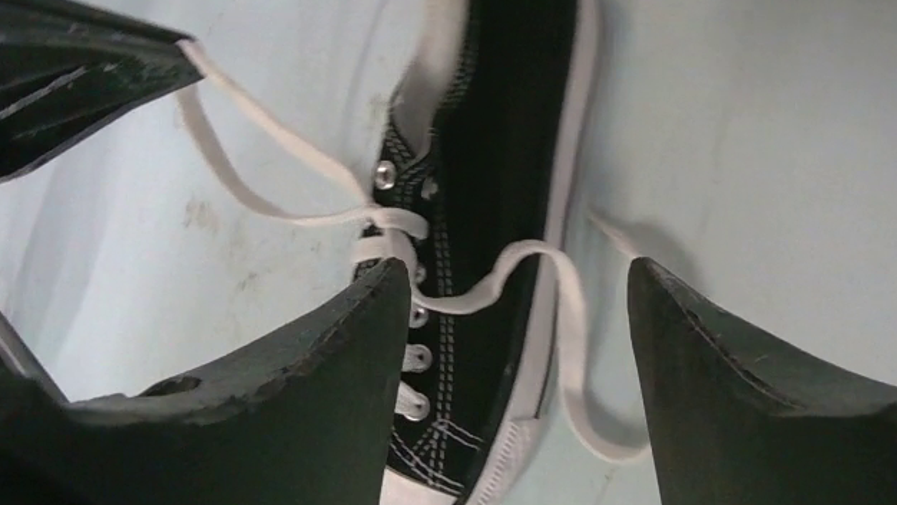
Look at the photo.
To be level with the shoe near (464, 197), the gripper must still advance 0.054 metres.
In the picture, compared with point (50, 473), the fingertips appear higher.
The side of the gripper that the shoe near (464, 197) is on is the left.
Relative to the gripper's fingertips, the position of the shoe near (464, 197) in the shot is higher.
